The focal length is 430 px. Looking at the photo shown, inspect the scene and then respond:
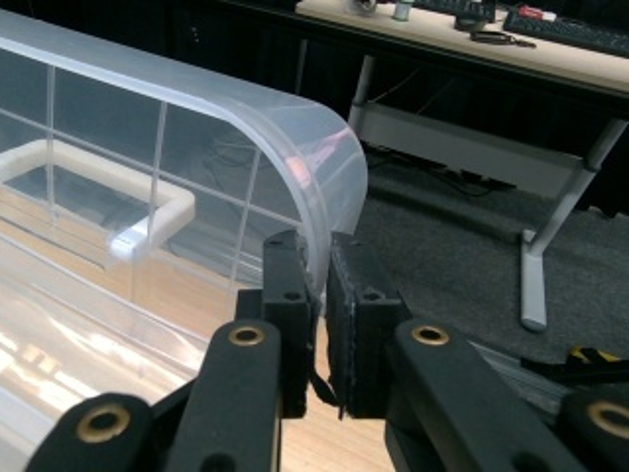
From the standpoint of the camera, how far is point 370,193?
5.891ft

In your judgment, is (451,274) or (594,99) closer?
(594,99)

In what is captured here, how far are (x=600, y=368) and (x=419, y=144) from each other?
2.844 feet

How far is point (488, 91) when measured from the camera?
1662mm

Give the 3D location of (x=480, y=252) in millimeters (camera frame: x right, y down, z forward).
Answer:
(603, 62, 1618)

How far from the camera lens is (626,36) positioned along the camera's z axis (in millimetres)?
1146

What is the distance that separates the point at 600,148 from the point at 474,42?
651 mm

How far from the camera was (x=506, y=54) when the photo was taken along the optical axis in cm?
93.3

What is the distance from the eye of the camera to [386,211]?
1720 millimetres

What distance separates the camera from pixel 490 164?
1.525m

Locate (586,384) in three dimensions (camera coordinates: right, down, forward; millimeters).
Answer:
(711, 390, 1177)

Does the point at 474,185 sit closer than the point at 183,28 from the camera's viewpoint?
No

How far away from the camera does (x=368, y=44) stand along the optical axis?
92.0cm

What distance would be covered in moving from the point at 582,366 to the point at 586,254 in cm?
68.6

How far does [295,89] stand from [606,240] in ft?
4.772

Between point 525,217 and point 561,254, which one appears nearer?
point 561,254

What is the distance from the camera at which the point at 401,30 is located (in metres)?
0.950
